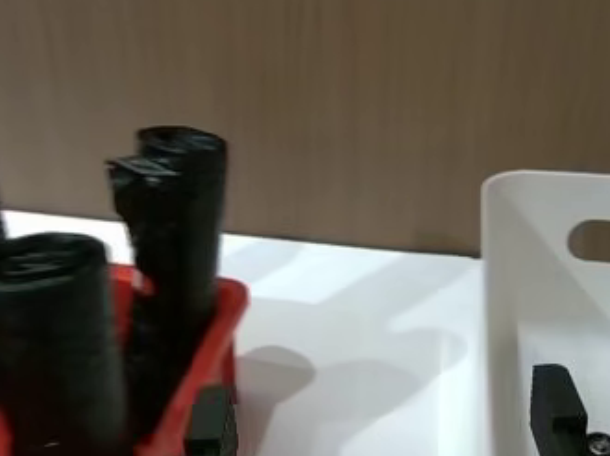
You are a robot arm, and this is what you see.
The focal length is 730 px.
The camera is separated from pixel column 455, row 124 by 20.2 inches.
When pixel column 346, row 290 and pixel column 487, row 445 are compared by distance to the camera, the closer is pixel column 487, row 445.
The camera sees pixel column 609, row 93 at a depth of 18.7 inches.
From pixel column 487, row 445 to pixel column 455, row 124 it is 12.0 inches.
Pixel column 304, row 26 lies at a distance from pixel column 609, row 93 of about 8.5 inches.
